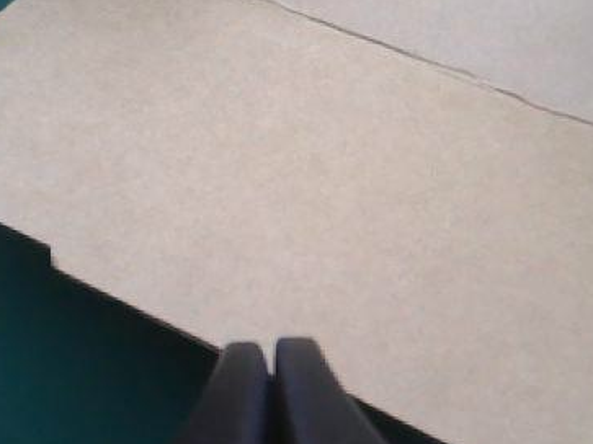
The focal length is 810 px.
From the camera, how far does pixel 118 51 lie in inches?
7.71

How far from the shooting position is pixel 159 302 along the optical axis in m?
0.156

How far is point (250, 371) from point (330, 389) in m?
0.011

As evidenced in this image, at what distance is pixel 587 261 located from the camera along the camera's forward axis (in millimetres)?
177

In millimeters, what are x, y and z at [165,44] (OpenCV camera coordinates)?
(-33, -45, 200)

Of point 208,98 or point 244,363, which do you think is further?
point 208,98

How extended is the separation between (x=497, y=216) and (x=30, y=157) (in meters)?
0.103

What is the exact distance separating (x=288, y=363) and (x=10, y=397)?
4.83 inches

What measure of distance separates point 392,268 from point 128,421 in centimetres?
7.9

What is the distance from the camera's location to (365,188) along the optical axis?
182mm

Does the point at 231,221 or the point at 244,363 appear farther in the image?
the point at 231,221

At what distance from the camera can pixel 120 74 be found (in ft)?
0.628

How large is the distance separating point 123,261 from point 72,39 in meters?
0.067

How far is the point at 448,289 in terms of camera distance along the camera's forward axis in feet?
0.555

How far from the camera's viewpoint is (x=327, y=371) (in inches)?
4.14

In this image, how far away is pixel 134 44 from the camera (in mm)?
198

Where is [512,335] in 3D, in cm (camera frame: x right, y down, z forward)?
(4.3, 2.2, 16.4)

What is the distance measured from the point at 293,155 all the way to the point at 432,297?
0.149 feet

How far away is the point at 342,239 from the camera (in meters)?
0.173

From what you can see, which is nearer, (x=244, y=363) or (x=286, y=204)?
(x=244, y=363)

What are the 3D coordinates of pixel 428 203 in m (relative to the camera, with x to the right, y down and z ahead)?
(0.030, -0.004, 0.182)
